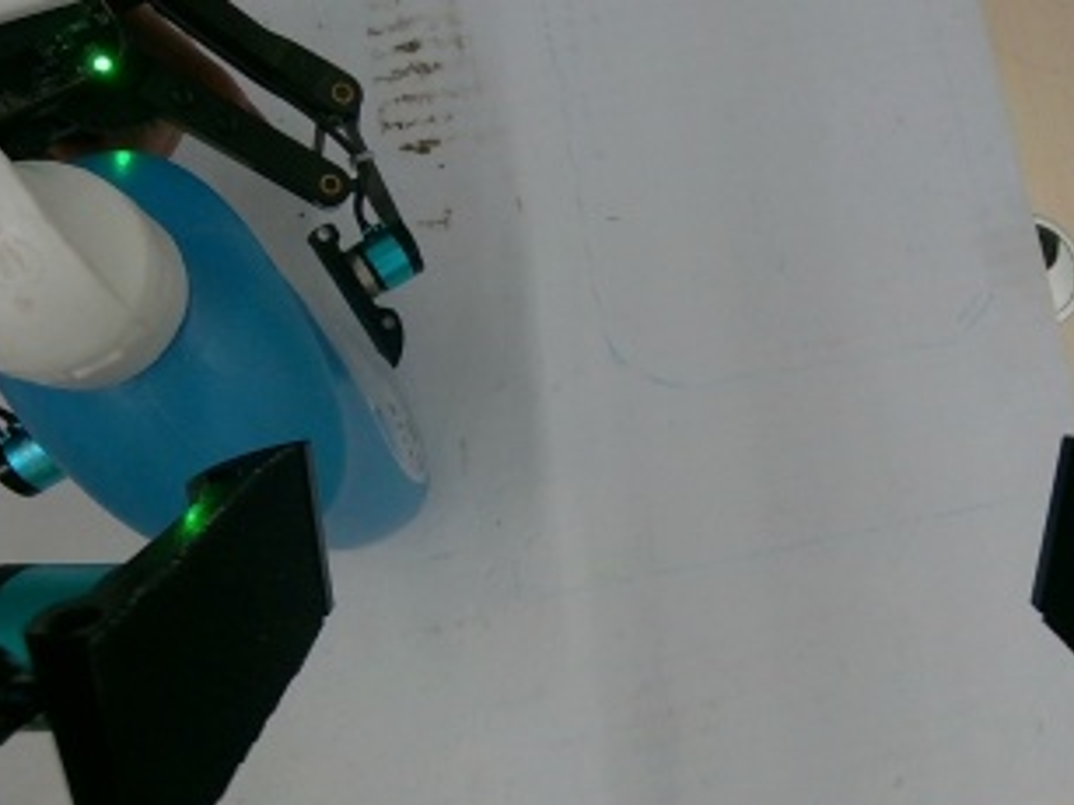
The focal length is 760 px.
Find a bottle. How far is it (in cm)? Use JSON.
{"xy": [99, 285], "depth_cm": 10.9}
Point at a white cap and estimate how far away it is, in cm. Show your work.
Location: (50, 271)
Opposite edges: (2, 368), (62, 167)
Size in the image = sqrt((62 - 2)**2 + (368 - 167)**2) = 210 px
Actual size ~ 3.1 cm
Distance = focal length * actual size / size in the image = 760 * 3.1 / 210 = 11.2 cm
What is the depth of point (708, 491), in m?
0.312
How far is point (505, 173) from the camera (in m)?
0.321
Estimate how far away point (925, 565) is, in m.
0.319
